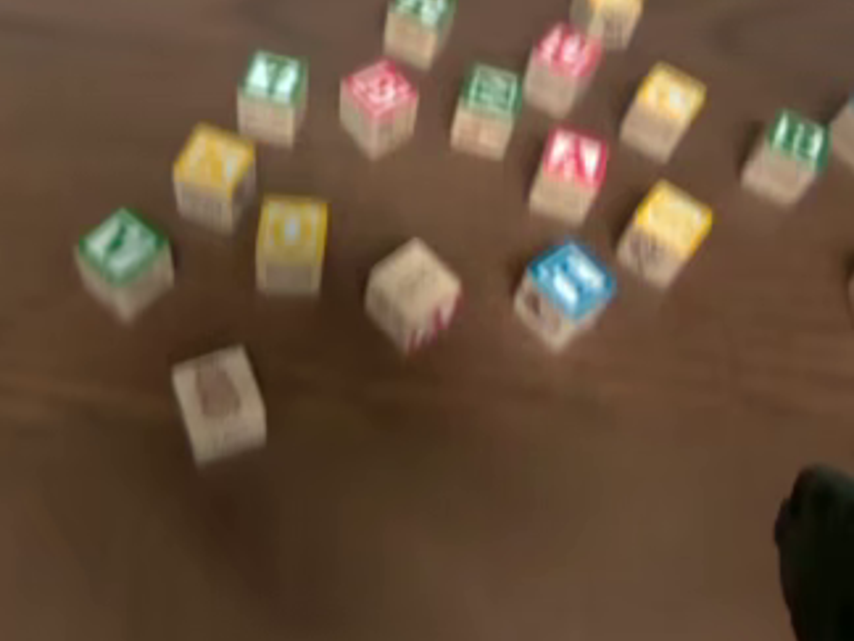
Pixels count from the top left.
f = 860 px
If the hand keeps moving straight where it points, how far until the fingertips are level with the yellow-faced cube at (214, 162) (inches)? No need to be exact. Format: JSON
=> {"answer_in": 12}
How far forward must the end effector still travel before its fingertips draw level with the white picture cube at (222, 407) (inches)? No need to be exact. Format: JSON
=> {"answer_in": 8}
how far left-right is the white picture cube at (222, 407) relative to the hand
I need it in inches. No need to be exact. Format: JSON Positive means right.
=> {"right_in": -2}
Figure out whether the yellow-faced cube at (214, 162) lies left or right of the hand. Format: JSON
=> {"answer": "left"}
